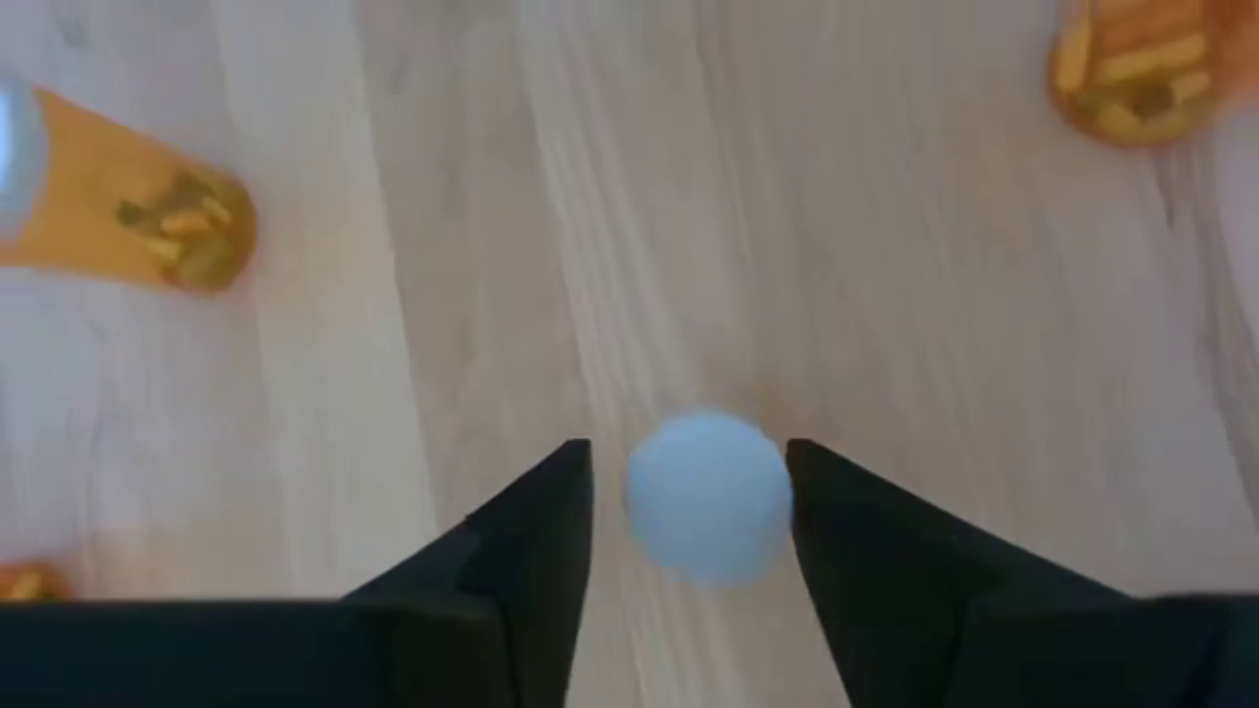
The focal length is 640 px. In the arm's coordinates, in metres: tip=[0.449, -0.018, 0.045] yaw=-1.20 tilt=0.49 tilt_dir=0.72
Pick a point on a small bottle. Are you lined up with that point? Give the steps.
Small bottle: at (120, 213)
Spot straight below the gripper: (693, 471)
Gap right in the image ≈ -0.135 m
Gap up in the image ≈ 0.059 m
Image right, in the arm's axes = (cos(yaw), sin(yaw)) = (cos(-1.20), sin(-1.20)) = (0.362, -0.932)
Image up, in the arm's axes = (-sin(yaw), cos(yaw)) = (0.932, 0.362)
Move = gap right × image right + gap up × image up = -0.135 × (0.362, -0.932) + 0.059 × (0.932, 0.362) = (0.006, 0.147) m
Goal = tip + move = (0.449, -0.018) + (0.006, 0.147) = (0.455, 0.129) m
Distance to move = √(0.006² + 0.147²) = 0.147 m
Lined up (within 0.02 m)? 0.147 ≥ 0.02, so no
